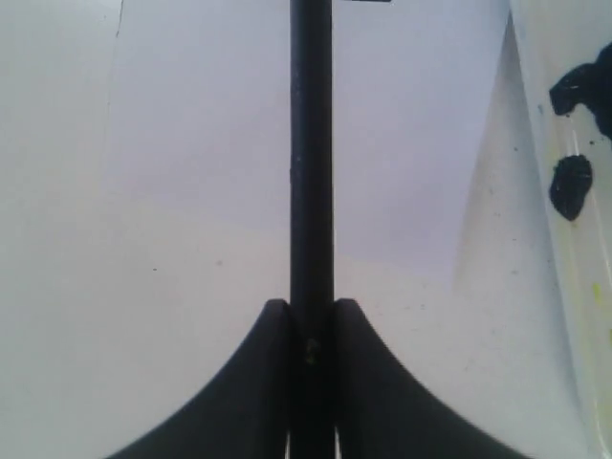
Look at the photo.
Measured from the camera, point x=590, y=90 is 7.1 in away.
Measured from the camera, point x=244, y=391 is 3.0 in away.
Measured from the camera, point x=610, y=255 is 7.1 in away.
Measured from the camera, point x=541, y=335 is 7.5 in away.
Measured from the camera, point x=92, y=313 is 11.7 in away.
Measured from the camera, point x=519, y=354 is 7.6 in away.
